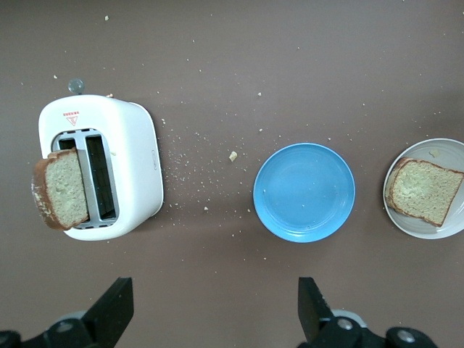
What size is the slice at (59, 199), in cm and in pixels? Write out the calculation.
True size ≈ 10.5 cm
Edge pixels: (50, 153), (66, 229)
Apparent size = sqrt((66 - 50)^2 + (229 - 153)^2) = 78 px
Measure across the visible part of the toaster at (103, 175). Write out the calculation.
True size ≈ 21.4 cm
Edge pixels: (90, 95), (114, 237)
Apparent size = sqrt((114 - 90)^2 + (237 - 95)^2) = 144 px
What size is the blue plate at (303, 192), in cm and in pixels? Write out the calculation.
True size ≈ 19.8 cm
Edge pixels: (268, 229), (340, 156)
Apparent size = sqrt((340 - 268)^2 + (229 - 156)^2) = 103 px
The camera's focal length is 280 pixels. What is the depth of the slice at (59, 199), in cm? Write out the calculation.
Distance = focal length * true size / apparent size = 280 * 10.5 / 78 = 37.7 cm
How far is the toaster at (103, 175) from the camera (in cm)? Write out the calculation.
Distance = focal length * true size / apparent size = 280 * 21.4 / 144 = 41.6 cm
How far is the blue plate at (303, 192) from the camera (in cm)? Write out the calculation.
Distance = focal length * true size / apparent size = 280 * 19.8 / 103 = 53.8 cm
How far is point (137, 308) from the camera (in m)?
0.619
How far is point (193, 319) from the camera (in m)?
0.617
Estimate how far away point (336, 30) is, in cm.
52.7
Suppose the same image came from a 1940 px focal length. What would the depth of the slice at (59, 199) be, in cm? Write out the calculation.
Distance = focal length * true size / apparent size = 1940 * 10.5 / 78 = 261.2 cm
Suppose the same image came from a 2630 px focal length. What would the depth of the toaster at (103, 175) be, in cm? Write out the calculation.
Distance = focal length * true size / apparent size = 2630 * 21.4 / 144 = 390.8 cm
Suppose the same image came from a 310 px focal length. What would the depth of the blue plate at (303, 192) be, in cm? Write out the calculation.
Distance = focal length * true size / apparent size = 310 * 19.8 / 103 = 59.6 cm
